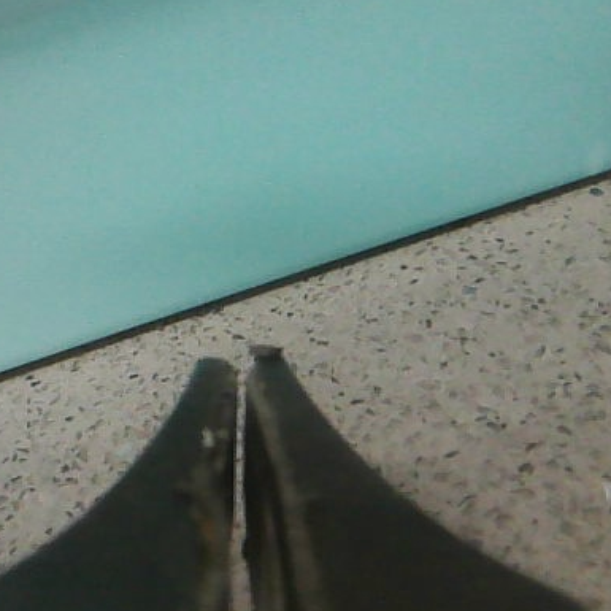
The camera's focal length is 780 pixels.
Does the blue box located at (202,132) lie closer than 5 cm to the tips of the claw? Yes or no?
no
